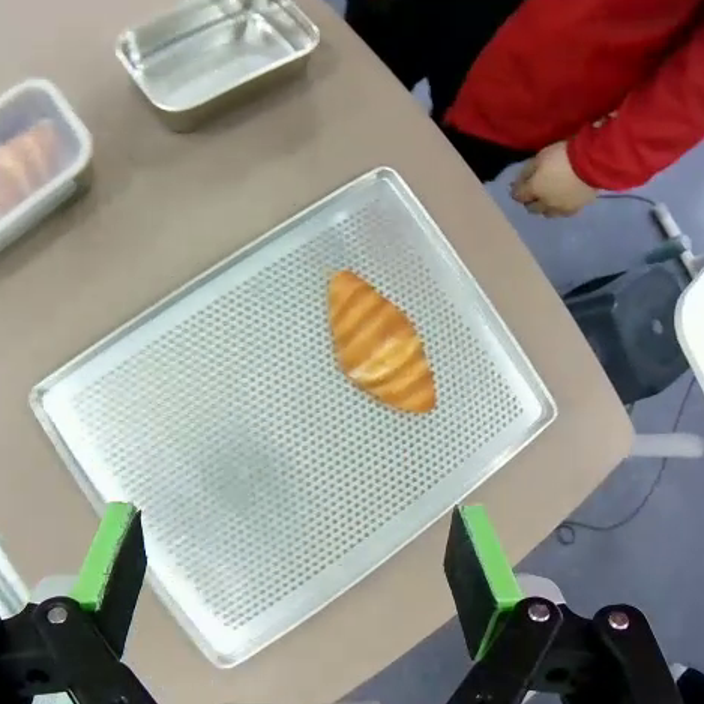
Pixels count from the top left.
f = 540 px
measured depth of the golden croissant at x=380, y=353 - 45.2cm
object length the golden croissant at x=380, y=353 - 13.2cm
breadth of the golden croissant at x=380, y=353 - 7.2cm
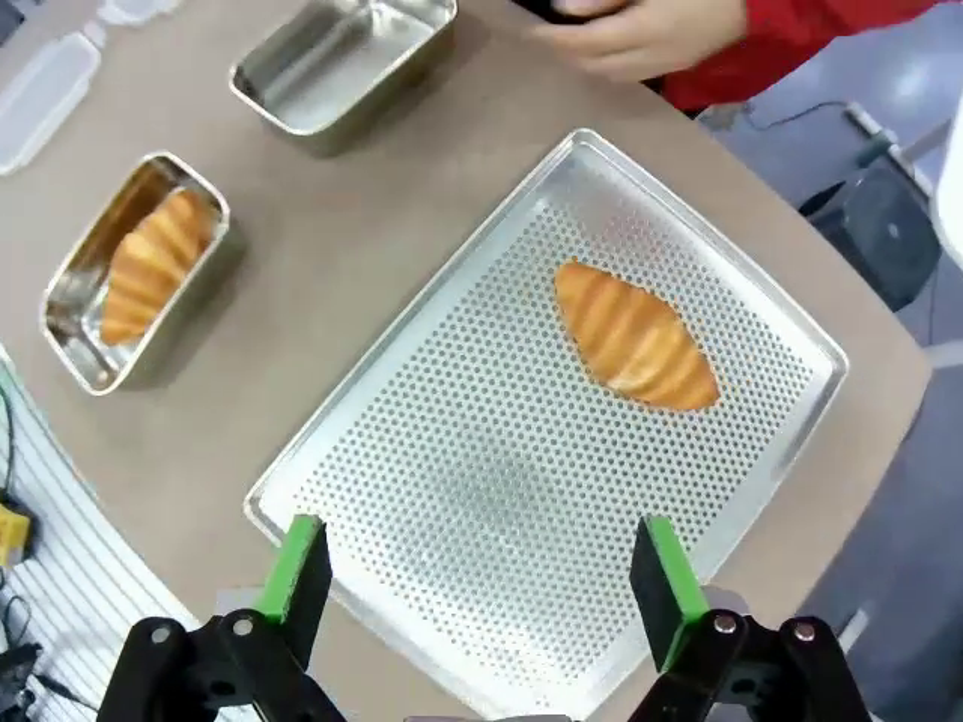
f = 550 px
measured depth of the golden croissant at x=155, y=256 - 36.9cm
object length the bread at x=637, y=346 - 12.7cm
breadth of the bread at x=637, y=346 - 7.1cm
